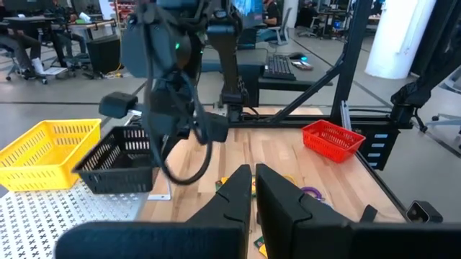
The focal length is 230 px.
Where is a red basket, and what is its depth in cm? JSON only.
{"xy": [333, 147], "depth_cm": 64.2}
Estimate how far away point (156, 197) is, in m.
0.535
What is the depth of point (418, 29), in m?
3.263
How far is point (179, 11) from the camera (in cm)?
29.0
